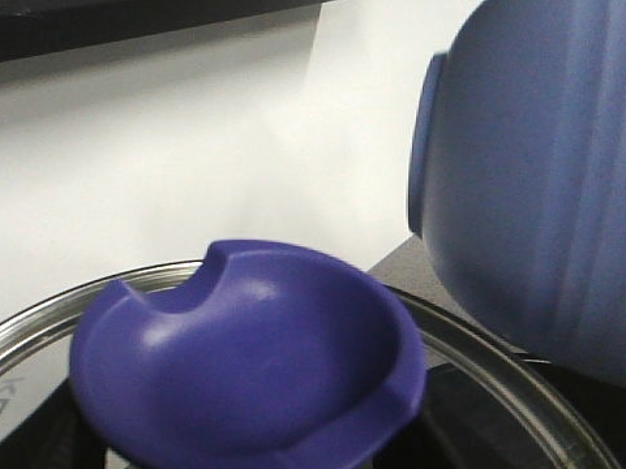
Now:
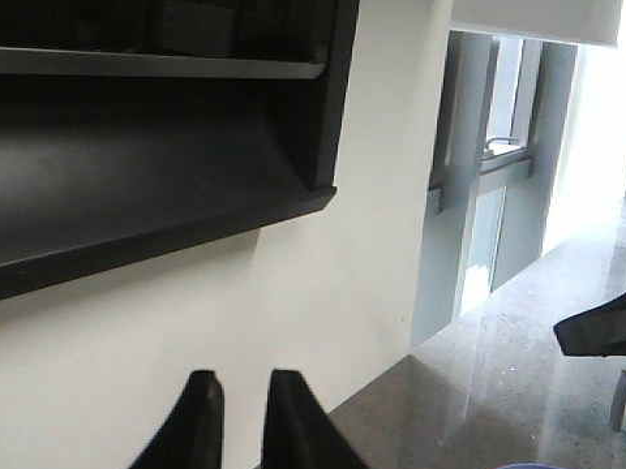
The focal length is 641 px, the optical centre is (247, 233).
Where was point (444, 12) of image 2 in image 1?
out of view
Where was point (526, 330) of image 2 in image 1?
hidden
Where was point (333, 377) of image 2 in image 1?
[395, 215]
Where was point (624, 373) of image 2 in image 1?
out of view
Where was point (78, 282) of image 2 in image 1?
[101, 76]
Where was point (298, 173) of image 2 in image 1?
out of view
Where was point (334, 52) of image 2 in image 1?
out of view
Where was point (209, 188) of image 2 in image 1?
out of view
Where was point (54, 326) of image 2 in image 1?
[76, 134]
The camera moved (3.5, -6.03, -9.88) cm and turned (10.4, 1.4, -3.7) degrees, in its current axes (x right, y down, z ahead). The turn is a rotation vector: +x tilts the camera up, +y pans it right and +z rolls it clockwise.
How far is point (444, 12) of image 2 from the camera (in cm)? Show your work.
In image 1: out of view, so can't triangulate
Depth by eye ≈ 80.5 cm
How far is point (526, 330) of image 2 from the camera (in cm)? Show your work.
In image 1: hidden, so can't triangulate
Depth by eye ≈ 105.9 cm
